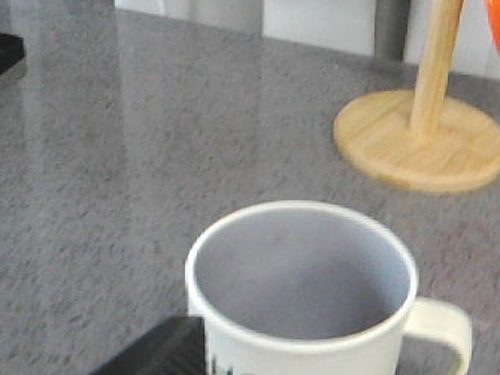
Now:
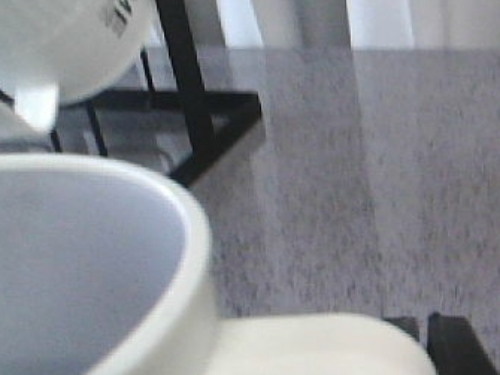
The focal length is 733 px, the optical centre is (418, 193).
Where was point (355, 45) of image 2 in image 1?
[117, 5]
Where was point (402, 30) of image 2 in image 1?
[155, 1]
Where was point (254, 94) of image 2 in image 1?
[19, 38]
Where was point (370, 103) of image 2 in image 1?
[114, 58]
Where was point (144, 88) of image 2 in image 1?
out of view
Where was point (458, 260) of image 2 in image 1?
[138, 178]
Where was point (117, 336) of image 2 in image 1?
out of view
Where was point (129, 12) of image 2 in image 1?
out of view
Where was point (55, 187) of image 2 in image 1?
out of view
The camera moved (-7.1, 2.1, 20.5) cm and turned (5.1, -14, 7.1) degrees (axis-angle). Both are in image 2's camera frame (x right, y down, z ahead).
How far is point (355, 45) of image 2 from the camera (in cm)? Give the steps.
Same point in image 1: (117, 5)
Lens distortion: small
Corrected for the turn = (117, 5) rotated by (-5.1, 14, -7.1) degrees = (299, 108)
Disparity in y = 108 - 45 = 63 px
Pixels from centre = 108 - 193 = -85 px
Depth = (focal length * move down - pixels from centre * move ahead) / disparity = (733 * 2.1 - (-85) * 20.5) / 63 = (1539.3 - (-1742.5)) / 63 = 3281.8 / 63 = 52.1 cm
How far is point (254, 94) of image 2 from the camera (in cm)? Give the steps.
Same point in image 1: (19, 38)
Lens distortion: small
Corrected for the turn = (19, 38) rotated by (-5.1, 14, -7.1) degrees = (220, 151)
Disparity in y = 151 - 94 = 57 px
Pixels from centre = 151 - 193 = -42 px
Depth = (focal length * move down - pixels from centre * move ahead) / disparity = (733 * 2.1 - (-42) * 20.5) / 57 = (1539.3 - (-861)) / 57 = 2400.3 / 57 = 42.1 cm
